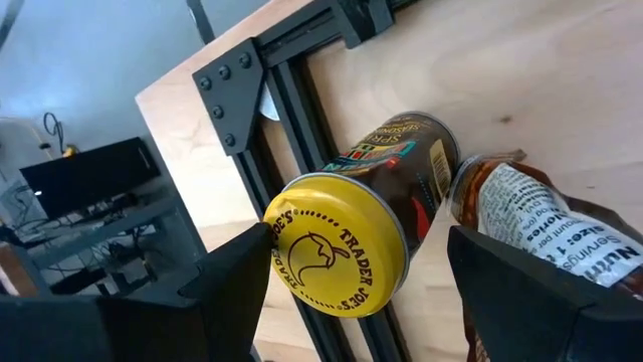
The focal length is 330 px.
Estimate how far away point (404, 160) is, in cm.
11.8
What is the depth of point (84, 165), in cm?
158.2
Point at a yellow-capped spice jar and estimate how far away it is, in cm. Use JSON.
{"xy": [349, 216], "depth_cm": 8.9}
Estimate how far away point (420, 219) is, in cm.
11.0
